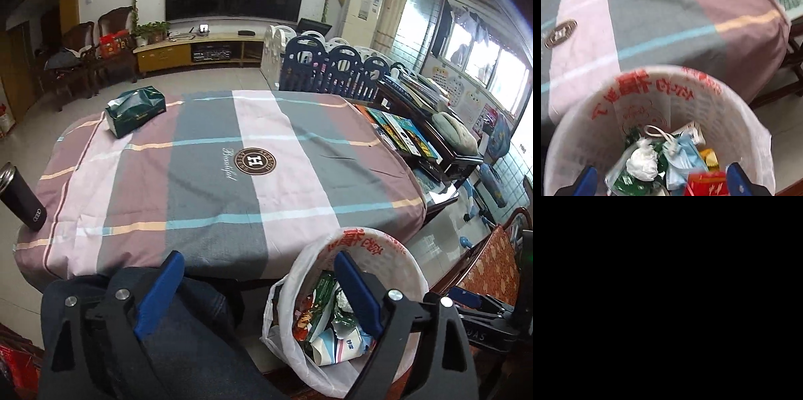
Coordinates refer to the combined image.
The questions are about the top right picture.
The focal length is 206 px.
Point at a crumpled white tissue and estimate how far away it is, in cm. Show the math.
Position in the image: (643, 163)
Edge pixels: (632, 153), (657, 171)
Span in the image = √((657 − 632)² + (171 − 153)²) = 31 px
Actual span ≈ 4.1 cm
Depth = focal length × actual span / span in the image = 206 × 4.1 / 31 = 27.2 cm
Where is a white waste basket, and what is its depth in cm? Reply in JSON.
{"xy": [653, 84], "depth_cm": 27.8}
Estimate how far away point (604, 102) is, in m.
0.286
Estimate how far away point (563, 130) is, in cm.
25.3
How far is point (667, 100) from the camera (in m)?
0.298
